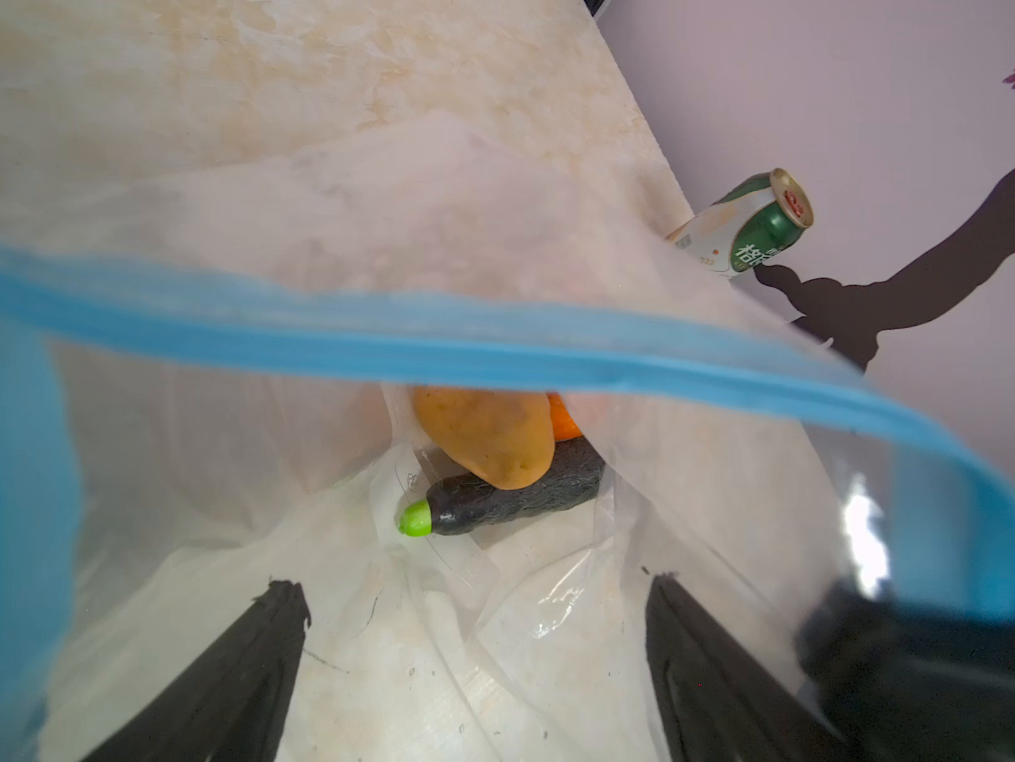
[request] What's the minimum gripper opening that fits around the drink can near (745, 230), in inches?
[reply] 2.5 inches
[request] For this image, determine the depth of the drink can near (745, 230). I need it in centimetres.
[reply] 36.0 centimetres
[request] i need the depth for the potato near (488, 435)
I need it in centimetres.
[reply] 21.7 centimetres
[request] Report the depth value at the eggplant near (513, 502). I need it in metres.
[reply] 0.241 metres
